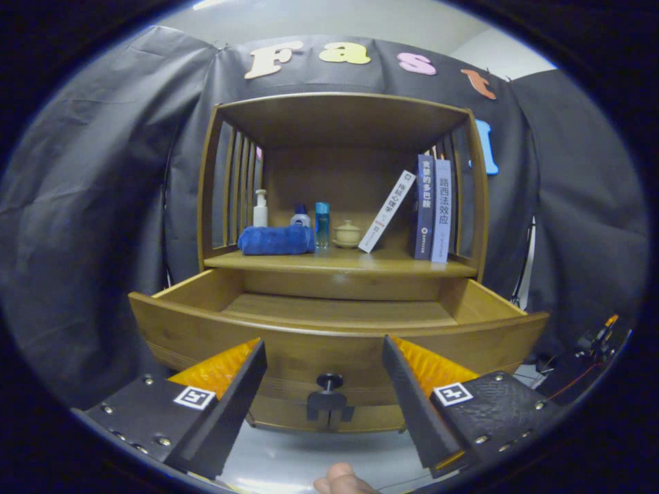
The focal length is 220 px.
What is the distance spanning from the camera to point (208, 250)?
398 mm

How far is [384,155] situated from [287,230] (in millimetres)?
442

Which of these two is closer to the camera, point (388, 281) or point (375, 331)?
point (375, 331)

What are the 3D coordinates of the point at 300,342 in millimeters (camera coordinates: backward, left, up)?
(-184, 26, -98)

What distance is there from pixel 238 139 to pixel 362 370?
0.62 meters

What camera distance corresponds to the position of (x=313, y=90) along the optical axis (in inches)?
26.39

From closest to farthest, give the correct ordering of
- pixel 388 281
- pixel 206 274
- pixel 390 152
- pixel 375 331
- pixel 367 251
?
pixel 375 331, pixel 206 274, pixel 388 281, pixel 367 251, pixel 390 152

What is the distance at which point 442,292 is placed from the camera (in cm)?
46.5

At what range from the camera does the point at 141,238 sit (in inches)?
22.17

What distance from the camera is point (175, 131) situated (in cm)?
59.5

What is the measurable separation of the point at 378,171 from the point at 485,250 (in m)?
0.45

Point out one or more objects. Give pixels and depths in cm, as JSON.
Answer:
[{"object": "wooden drawer", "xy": [335, 333], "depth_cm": 18.1}, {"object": "countertop", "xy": [338, 263], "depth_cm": 41.0}, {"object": "blue towel", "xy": [276, 240], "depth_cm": 46.2}]

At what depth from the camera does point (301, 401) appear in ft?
0.67

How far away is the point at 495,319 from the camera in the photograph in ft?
0.82

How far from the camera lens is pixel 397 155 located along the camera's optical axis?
0.66 m

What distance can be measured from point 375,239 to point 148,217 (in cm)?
73.9

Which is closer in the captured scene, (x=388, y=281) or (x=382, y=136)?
(x=388, y=281)

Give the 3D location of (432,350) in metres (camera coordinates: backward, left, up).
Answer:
(-0.176, -0.099, -0.112)
